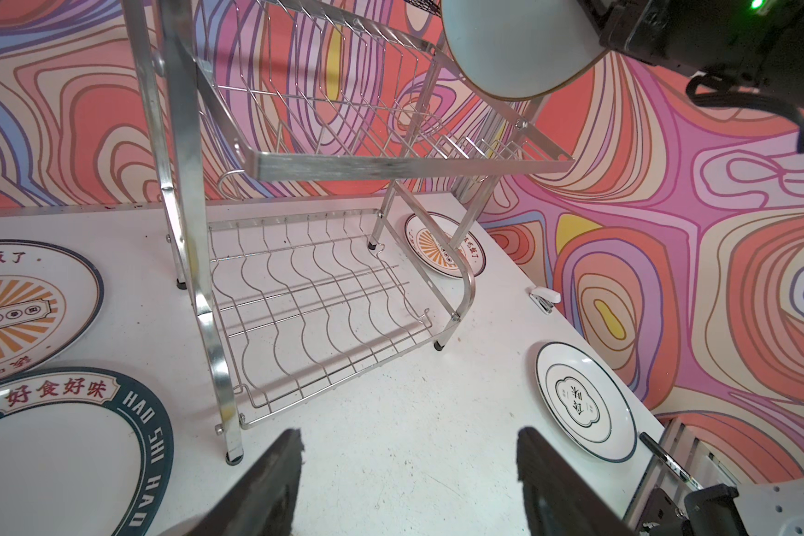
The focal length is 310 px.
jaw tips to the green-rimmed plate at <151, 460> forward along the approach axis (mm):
124
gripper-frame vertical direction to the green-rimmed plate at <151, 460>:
down
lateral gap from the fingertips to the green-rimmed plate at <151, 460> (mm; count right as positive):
-237
